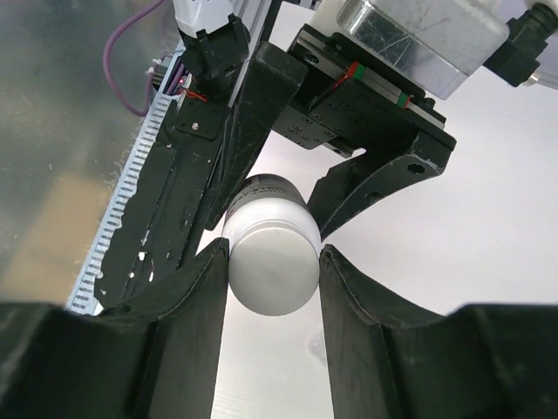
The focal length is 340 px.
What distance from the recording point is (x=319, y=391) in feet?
1.56

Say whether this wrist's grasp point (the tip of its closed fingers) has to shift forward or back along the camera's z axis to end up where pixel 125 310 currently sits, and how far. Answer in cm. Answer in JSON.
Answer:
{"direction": "back", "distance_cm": 7.5}

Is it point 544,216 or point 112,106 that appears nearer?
point 112,106

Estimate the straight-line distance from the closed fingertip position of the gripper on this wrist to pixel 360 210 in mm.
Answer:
69

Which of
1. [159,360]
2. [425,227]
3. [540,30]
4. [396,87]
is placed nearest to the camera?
[159,360]

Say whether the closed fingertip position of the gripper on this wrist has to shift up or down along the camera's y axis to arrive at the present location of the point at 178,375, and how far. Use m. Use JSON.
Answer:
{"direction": "down", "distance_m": 0.020}

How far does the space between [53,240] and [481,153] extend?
715 millimetres

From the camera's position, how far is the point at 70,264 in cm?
47.8

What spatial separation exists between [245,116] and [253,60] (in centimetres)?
3.3

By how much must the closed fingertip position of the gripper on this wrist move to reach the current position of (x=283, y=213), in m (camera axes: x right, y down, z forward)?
(0.004, -0.016, 0.007)

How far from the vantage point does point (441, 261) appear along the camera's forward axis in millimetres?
549

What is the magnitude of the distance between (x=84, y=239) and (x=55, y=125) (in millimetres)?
192

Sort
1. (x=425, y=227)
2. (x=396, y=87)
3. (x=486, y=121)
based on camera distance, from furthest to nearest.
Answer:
(x=486, y=121)
(x=425, y=227)
(x=396, y=87)

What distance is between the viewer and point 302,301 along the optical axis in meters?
0.15

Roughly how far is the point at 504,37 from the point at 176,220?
47.9 cm

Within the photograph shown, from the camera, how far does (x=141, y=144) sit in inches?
21.14

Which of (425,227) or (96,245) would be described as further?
(425,227)

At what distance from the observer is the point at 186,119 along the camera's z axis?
1.807 feet

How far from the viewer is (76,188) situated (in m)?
0.51

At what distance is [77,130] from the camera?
530 mm

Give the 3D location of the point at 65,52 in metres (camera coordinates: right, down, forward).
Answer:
(-0.358, -0.260, 0.563)

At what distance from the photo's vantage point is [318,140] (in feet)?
0.71

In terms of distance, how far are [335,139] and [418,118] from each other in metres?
0.07

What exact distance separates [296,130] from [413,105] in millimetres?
78

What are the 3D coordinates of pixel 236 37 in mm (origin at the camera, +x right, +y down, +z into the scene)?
(-58, -229, 452)

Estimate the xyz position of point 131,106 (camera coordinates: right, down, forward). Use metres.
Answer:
(-0.237, -0.162, 0.540)
